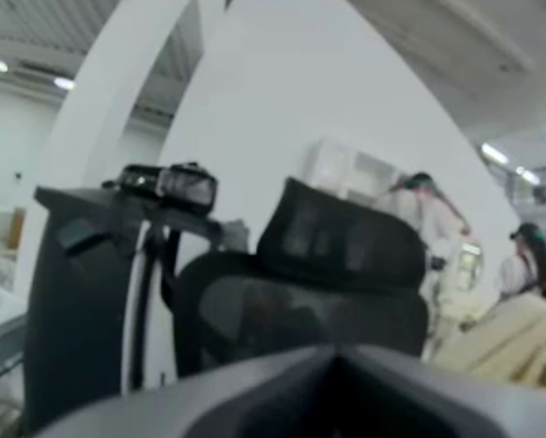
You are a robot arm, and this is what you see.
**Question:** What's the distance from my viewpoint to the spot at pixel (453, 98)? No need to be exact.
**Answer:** roughly 5.2m

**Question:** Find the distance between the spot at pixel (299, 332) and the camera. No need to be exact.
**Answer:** roughly 0.4m

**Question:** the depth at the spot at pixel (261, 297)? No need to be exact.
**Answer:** roughly 0.4m

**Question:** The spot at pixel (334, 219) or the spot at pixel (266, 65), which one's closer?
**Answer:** the spot at pixel (334, 219)

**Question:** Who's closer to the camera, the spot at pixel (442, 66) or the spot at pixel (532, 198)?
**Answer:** the spot at pixel (532, 198)

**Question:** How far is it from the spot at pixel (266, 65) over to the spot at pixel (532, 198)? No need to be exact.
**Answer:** roughly 5.5m

